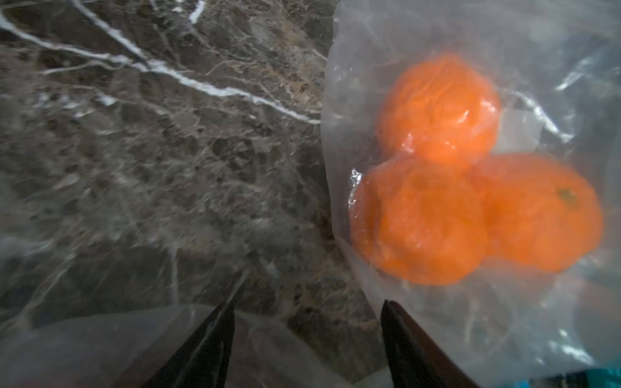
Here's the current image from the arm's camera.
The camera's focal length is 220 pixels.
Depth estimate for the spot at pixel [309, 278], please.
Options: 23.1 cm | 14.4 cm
14.4 cm
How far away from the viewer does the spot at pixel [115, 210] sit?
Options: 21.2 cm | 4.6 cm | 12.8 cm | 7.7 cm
12.8 cm
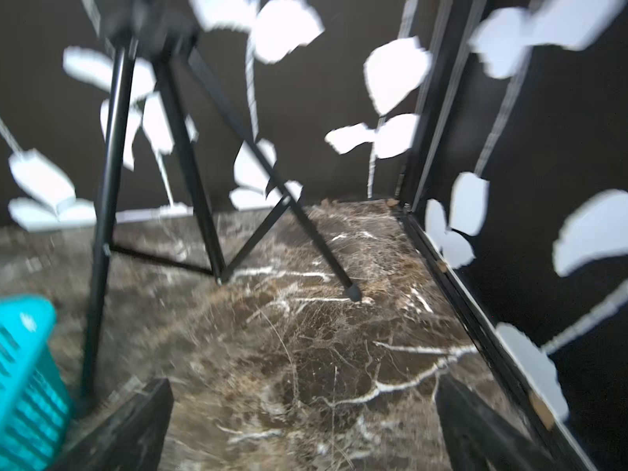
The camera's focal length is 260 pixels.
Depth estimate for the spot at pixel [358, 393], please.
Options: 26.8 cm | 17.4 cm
26.8 cm
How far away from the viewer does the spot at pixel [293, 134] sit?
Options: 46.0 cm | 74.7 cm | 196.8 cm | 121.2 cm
46.0 cm
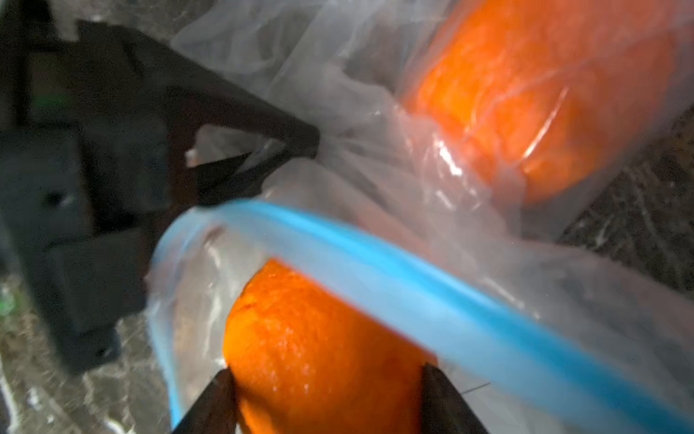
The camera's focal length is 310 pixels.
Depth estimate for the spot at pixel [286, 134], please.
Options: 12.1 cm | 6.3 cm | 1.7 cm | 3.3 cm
12.1 cm
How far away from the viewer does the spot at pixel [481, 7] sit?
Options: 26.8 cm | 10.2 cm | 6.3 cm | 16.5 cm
10.2 cm
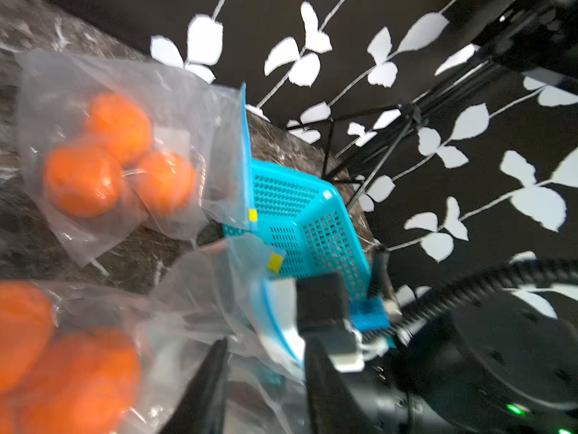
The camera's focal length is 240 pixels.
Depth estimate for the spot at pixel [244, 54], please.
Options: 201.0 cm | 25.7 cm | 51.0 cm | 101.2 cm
51.0 cm
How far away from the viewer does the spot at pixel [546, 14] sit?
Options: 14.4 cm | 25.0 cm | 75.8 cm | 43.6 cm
43.6 cm
